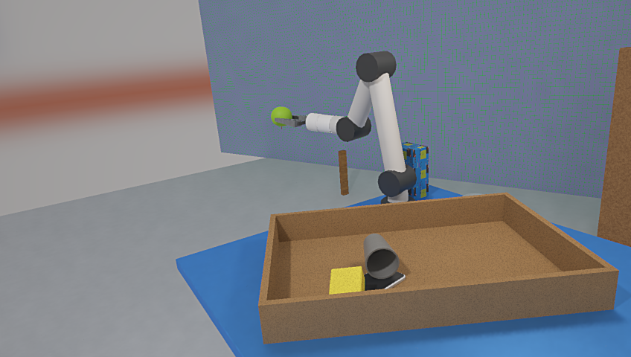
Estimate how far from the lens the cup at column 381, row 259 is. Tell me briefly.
About 0.937 meters from the camera.
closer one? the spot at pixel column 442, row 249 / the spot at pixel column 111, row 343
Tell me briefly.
The spot at pixel column 442, row 249 sits closer.
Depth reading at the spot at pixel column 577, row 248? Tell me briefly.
Around 0.812 meters.
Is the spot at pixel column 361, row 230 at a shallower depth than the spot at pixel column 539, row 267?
nope
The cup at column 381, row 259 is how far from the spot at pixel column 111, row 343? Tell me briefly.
Estimated: 1.948 meters.
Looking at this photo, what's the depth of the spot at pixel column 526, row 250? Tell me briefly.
0.961 meters.
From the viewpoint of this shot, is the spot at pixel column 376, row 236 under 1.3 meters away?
yep
